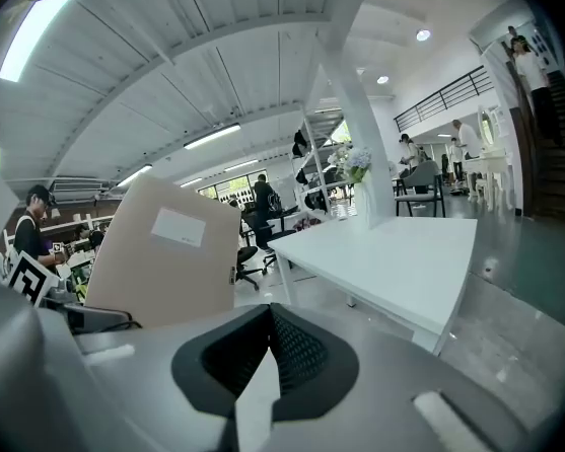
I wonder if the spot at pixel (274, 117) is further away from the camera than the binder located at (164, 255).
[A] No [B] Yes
[B] Yes
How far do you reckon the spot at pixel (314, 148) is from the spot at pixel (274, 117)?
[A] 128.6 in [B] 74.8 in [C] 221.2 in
[B] 74.8 in
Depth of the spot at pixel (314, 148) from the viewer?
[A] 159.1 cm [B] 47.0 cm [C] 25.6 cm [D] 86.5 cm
[A] 159.1 cm
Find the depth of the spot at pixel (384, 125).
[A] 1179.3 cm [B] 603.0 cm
[B] 603.0 cm
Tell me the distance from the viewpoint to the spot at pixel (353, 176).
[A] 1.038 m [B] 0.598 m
[B] 0.598 m
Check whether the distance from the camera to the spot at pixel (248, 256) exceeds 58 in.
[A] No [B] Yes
[B] Yes
